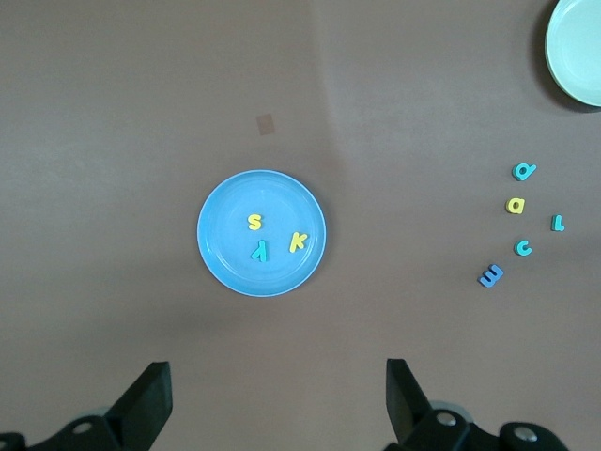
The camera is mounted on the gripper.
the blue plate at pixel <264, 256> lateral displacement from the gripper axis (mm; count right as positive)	-53
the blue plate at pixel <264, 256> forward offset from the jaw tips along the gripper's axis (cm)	41.8
